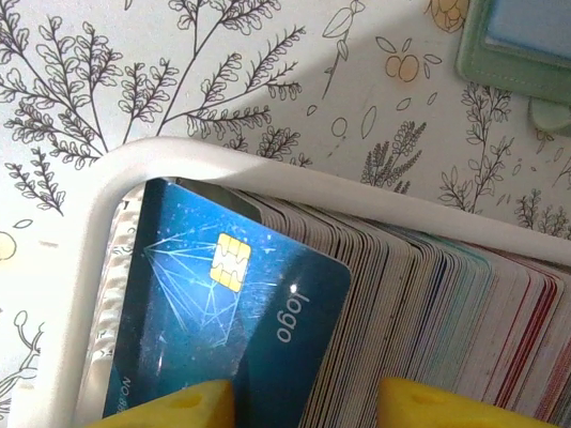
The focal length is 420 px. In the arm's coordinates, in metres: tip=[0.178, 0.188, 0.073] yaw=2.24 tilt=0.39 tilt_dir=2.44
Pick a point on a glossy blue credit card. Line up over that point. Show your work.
Glossy blue credit card: pixel (213, 304)
Going straight down, the gripper lands at: (237, 282)
Gap right in the picture ≈ -0.016 m
Gap up in the picture ≈ 0.023 m (measured parallel to the ground, though from here the point appears below the landing spot)
Picture right, in the arm's axes = (cos(yaw), sin(yaw)) = (cos(2.24), sin(2.24)) = (-0.620, 0.784)
Picture up, in the arm's axes = (-sin(yaw), cos(yaw)) = (-0.784, -0.620)
Move = gap right · picture right + gap up · picture up = -0.016 · (-0.620, 0.784) + 0.023 · (-0.784, -0.620) = (-0.008, -0.027) m
New position = tip + move = (0.178, 0.188) + (-0.008, -0.027) = (0.170, 0.161) m
Length of the move = √((-0.008)² + (-0.027)²) = 0.028 m
Lined up to begin with (within 0.02 m)? 0.028 ≥ 0.02, so no
